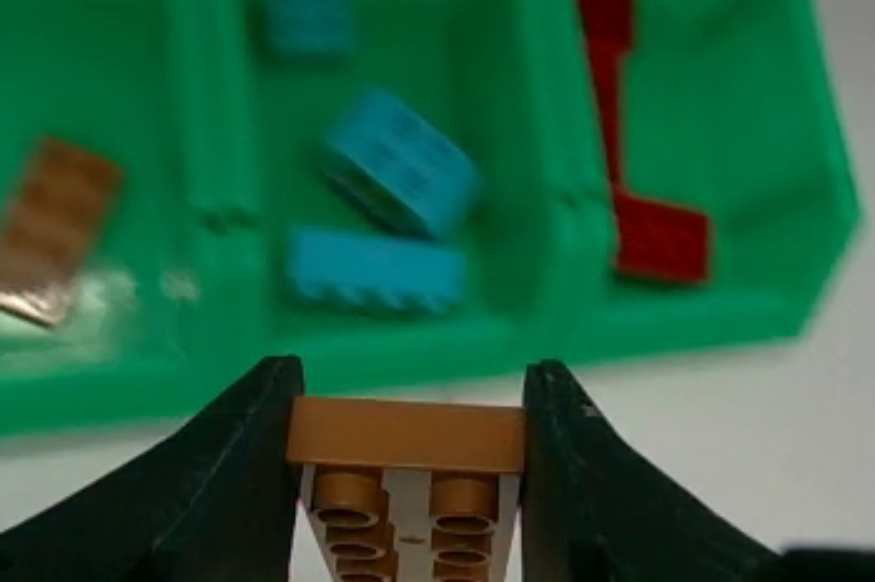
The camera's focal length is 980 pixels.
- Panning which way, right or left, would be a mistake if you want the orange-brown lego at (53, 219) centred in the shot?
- Right.
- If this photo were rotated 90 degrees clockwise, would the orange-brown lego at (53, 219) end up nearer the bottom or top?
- Top.
